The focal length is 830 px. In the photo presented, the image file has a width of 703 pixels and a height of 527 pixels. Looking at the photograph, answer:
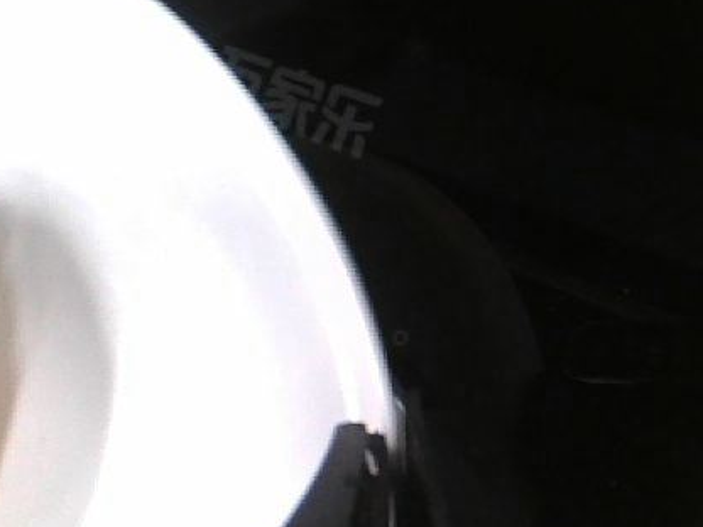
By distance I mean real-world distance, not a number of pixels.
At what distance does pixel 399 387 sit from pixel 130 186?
0.07 m

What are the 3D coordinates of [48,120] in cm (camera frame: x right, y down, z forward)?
(-5.5, -2.6, 15.2)

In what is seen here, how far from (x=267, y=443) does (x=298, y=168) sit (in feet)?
0.22

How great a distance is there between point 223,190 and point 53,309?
0.152 ft

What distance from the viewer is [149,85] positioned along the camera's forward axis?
14.2cm

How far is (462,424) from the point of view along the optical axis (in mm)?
177

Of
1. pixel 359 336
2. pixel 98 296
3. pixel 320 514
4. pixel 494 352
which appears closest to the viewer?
pixel 320 514

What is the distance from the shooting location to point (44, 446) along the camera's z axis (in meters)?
0.16

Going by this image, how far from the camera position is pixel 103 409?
0.16m

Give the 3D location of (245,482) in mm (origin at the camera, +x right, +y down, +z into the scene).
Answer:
(-18, 37, 142)

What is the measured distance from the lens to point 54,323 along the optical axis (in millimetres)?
160

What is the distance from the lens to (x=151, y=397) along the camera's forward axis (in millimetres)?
153

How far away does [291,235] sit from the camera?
13.4 cm

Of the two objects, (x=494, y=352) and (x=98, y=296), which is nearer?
(x=98, y=296)

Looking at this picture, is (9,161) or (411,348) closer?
(9,161)

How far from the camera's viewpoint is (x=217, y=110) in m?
0.14

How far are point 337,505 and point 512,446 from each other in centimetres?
9.2

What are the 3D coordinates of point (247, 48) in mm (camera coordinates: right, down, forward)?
(-26, -53, 206)

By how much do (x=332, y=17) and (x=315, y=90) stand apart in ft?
0.06

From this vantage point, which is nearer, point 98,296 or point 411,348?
point 98,296

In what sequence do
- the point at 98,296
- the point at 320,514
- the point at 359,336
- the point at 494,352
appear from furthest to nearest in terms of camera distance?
the point at 494,352
the point at 98,296
the point at 359,336
the point at 320,514

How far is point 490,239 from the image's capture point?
0.18 m
